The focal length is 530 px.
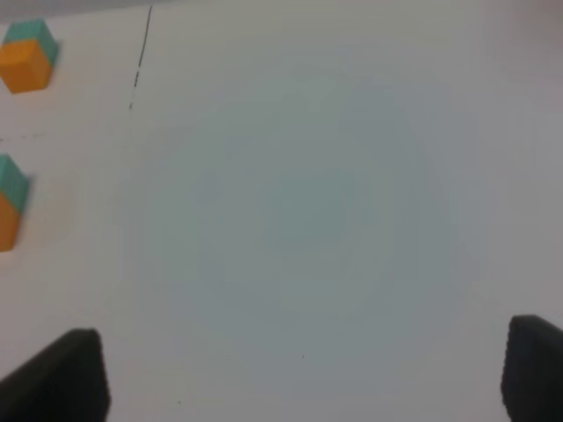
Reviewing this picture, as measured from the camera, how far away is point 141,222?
451 mm

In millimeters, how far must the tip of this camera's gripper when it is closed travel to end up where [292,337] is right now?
255

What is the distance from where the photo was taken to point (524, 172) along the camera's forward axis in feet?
1.43

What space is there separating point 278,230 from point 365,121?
0.477 ft

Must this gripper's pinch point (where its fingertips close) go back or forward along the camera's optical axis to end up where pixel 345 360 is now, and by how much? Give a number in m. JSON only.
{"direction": "forward", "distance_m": 0.234}

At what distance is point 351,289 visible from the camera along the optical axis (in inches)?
15.22

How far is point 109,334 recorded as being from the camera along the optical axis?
0.39 metres

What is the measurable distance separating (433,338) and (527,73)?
0.30 metres

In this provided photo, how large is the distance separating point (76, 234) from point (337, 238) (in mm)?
220

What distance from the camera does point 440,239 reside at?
0.40 metres

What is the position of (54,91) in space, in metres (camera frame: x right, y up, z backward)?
(-0.246, 0.134, -0.584)

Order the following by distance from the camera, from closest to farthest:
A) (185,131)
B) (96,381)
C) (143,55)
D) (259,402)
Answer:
(96,381) → (259,402) → (185,131) → (143,55)

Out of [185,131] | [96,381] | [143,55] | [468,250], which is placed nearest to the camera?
[96,381]

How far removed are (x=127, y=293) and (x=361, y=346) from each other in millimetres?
182

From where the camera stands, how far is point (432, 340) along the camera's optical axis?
0.35 m

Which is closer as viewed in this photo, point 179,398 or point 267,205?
point 179,398

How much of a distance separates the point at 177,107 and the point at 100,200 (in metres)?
0.13

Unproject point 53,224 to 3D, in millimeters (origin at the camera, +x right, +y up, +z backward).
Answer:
(-196, -9, -462)

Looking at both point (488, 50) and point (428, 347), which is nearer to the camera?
point (428, 347)

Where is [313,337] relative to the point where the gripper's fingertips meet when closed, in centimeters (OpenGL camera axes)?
(1.9, -5.4, -24.7)

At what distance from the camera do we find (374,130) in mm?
487

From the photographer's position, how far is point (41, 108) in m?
0.57

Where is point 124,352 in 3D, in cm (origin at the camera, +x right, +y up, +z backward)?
(-11.0, -9.8, -37.7)

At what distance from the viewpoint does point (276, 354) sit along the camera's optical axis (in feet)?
1.19

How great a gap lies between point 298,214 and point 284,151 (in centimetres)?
7.5

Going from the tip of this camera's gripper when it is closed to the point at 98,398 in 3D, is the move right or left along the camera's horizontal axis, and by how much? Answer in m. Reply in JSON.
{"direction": "left", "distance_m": 0.044}

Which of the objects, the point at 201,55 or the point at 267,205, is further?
the point at 201,55
